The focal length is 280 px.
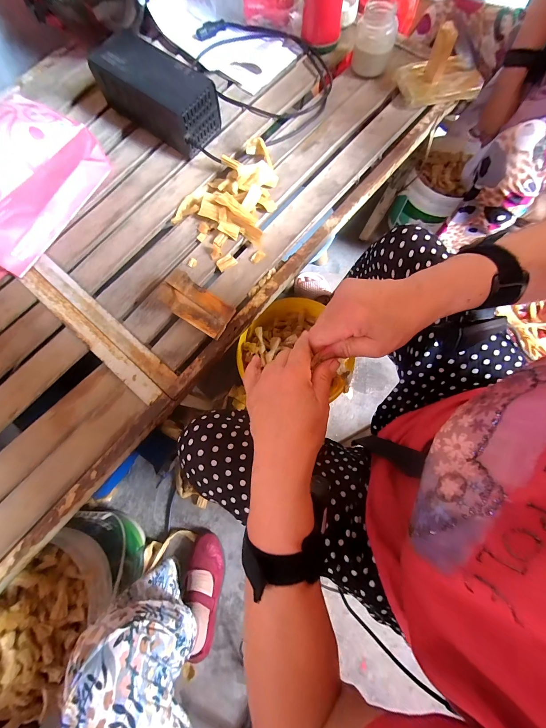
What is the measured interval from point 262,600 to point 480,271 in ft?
1.063

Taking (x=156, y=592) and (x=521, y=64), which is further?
(x=521, y=64)

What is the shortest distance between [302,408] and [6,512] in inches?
19.46

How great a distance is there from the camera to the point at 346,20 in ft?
1.988

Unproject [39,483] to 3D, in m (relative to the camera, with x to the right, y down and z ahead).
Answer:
(-0.354, 0.181, 0.430)

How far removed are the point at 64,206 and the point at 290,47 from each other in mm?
583

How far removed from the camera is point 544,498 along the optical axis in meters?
0.168

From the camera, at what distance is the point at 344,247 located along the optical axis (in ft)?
3.156

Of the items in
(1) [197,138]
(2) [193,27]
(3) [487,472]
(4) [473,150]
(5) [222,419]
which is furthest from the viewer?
(4) [473,150]

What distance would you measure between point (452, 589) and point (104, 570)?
607 mm

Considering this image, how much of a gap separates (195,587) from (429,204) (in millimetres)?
1155

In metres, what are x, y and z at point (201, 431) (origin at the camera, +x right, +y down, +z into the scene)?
(-0.095, 0.090, 0.377)

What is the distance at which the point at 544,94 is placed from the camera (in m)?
0.613

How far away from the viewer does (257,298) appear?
500 mm

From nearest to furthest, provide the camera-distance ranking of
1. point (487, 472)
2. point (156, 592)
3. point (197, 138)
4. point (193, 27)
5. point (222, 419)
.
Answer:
point (487, 472)
point (222, 419)
point (156, 592)
point (197, 138)
point (193, 27)

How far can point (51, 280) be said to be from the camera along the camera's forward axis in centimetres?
52.0

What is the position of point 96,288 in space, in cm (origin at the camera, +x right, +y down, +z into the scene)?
(-32.2, -13.8, 51.7)

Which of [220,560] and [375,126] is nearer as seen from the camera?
[375,126]

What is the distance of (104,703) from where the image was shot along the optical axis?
0.301 m

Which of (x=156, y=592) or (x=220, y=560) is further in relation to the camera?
(x=220, y=560)

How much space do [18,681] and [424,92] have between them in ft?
4.030

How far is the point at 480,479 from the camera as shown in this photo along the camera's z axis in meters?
0.201

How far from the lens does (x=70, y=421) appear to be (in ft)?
1.514
